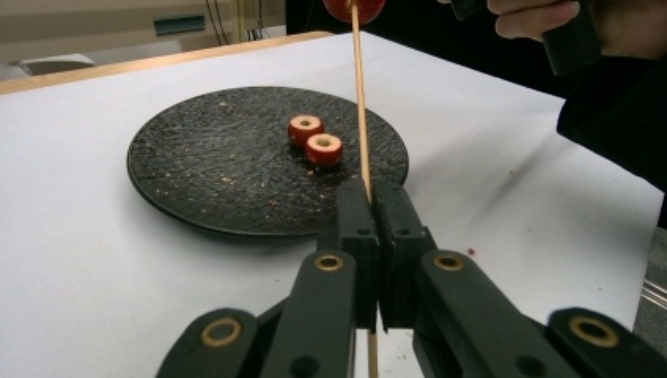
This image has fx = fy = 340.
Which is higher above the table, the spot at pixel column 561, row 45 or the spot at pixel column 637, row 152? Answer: The spot at pixel column 561, row 45
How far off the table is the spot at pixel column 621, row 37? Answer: 0.127 m
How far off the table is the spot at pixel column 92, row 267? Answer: 0.000 m
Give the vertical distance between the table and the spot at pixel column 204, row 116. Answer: 0.017 m
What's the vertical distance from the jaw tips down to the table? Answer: 0.089 m
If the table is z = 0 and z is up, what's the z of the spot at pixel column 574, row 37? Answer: 0.127 m
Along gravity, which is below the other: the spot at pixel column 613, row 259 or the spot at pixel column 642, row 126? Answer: The spot at pixel column 613, row 259
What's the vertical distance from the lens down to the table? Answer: 0.164 m
